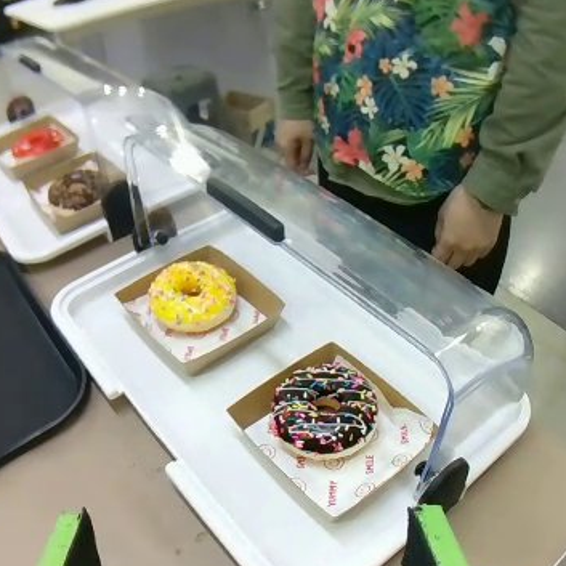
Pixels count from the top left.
Would a ruler show the chocolate donut at (324, 406) as wider than 200 mm? Answer: no
Hey, how wide's the yellow donut at (193, 295) in mm? Answer: 93
Which one is less deep in the scene, the cardboard holder at (252, 291) or the chocolate donut at (324, 406)? Answer: chocolate donut
